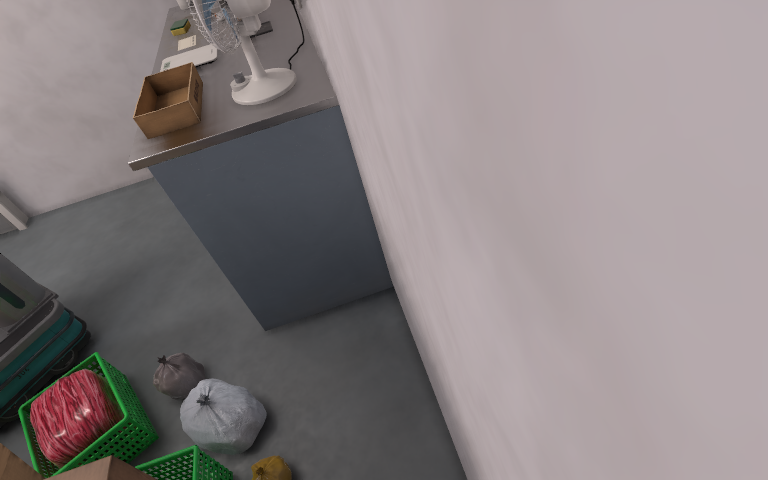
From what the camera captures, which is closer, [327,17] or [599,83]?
[599,83]

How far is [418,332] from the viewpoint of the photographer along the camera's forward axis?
1.286 meters

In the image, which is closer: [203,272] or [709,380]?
[709,380]

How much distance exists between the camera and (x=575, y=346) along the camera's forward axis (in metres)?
0.193

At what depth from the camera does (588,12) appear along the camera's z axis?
0.113 metres

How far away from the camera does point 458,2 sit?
7.55 inches

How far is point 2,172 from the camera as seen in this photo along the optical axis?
2673 millimetres

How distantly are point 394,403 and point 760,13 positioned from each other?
5.289ft

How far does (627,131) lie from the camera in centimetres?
11.3

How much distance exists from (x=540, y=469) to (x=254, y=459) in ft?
4.709

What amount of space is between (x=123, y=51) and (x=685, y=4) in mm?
2935

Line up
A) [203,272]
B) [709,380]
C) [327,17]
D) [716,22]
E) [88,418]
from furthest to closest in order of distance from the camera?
[203,272] > [88,418] > [327,17] > [709,380] > [716,22]

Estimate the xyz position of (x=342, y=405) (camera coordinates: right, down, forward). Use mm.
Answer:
(-149, 596, 1595)

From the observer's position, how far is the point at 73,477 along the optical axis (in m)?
0.839

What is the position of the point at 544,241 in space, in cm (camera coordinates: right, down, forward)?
(6.8, 0.1, 18.8)

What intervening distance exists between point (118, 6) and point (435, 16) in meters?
2.709

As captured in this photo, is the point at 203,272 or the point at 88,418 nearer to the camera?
the point at 88,418

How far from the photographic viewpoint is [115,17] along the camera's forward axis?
7.573ft

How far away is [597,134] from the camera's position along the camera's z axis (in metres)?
0.126

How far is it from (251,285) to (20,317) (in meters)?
1.001

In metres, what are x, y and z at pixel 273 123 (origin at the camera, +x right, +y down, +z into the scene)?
(-0.319, -0.337, 1.281)

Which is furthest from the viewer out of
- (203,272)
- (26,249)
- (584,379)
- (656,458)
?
(26,249)

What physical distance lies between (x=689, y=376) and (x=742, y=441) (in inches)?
0.71
